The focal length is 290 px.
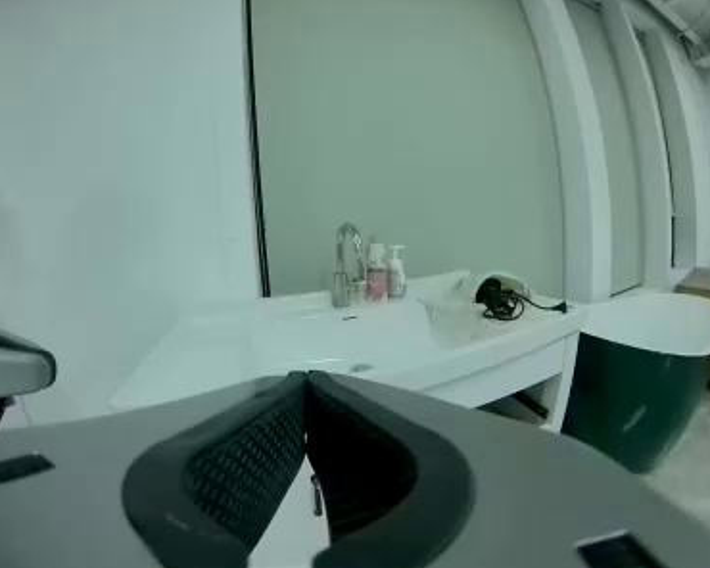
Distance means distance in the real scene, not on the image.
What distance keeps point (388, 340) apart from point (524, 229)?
966 millimetres

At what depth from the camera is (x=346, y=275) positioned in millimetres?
910

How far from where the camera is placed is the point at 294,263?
3.473ft

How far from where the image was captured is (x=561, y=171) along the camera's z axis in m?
1.386

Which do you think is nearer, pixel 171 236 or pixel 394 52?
pixel 171 236

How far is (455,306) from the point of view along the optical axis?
826 mm

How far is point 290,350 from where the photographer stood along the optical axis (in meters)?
0.810

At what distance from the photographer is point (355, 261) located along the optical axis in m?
0.946

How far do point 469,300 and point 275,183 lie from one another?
74.9 cm

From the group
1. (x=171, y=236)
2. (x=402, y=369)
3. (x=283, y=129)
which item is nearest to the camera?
(x=402, y=369)

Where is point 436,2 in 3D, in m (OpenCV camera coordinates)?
(0.476, -1.353, 1.033)

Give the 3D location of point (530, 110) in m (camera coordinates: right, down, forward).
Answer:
(0.964, -0.856, 1.274)

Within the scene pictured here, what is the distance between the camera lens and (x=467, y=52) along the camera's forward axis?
1120mm

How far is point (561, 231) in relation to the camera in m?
1.439

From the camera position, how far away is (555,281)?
1.475 m

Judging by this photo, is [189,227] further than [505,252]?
No

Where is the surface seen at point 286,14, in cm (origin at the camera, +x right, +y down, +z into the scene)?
(-24.5, -110.9, 85.9)

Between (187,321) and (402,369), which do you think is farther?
(187,321)

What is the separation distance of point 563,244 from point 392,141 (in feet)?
3.675

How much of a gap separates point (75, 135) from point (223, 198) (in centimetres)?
57.0

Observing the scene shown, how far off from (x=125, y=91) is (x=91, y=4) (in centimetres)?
46.4

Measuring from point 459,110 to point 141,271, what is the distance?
4.691ft

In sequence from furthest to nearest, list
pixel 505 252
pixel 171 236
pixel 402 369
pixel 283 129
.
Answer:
pixel 505 252, pixel 283 129, pixel 171 236, pixel 402 369
